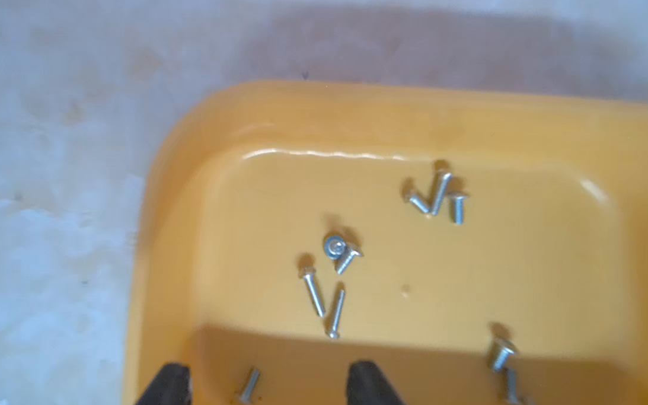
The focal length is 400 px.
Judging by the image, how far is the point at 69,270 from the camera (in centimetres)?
20.3

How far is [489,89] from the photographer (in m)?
0.237

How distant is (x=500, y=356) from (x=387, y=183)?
0.322ft

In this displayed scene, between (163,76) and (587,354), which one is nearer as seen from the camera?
(163,76)

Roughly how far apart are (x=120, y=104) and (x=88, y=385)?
0.470ft

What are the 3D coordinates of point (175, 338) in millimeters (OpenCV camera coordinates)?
(-74, 63, 196)

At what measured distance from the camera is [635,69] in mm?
249

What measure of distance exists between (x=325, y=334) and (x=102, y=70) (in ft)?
0.605

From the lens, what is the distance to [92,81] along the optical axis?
0.681 feet

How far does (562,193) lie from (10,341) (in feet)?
0.995

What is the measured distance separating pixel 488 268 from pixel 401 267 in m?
0.045

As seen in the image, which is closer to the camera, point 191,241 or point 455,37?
point 191,241

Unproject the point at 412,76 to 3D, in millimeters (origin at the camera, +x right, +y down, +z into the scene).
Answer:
(49, -68, 232)

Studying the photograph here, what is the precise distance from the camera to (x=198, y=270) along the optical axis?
0.206 meters

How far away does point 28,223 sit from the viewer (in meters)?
0.201

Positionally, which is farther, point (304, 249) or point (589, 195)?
point (589, 195)

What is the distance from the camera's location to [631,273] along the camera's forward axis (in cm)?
22.7

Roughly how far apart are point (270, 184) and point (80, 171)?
107 millimetres

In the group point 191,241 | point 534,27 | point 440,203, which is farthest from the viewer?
point 534,27

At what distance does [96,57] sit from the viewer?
208 millimetres

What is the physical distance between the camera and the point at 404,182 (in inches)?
8.73

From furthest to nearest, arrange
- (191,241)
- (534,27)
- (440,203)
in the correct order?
(534,27), (440,203), (191,241)

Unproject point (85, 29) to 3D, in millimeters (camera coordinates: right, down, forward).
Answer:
(-140, -95, 208)
